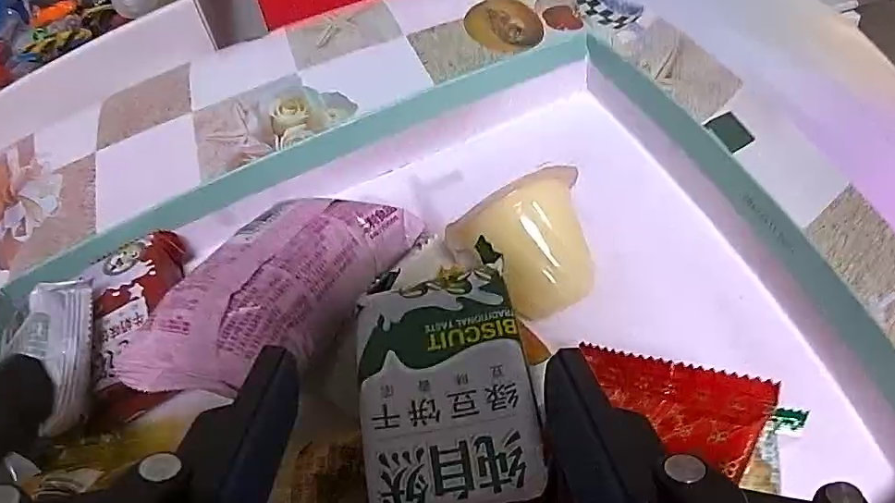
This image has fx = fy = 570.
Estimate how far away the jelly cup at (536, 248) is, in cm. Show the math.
Actual size ≈ 4.3 cm
Opposite edges: (500, 189), (571, 305)
Size in pixels = sqrt((571 - 500)^2 + (305 - 189)^2) = 136 px
Depth = focal length * actual size / size in pixels = 570 * 4.3 / 136 = 18.0 cm
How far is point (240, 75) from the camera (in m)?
0.302
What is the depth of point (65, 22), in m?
0.460
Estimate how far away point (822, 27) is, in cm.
25.6
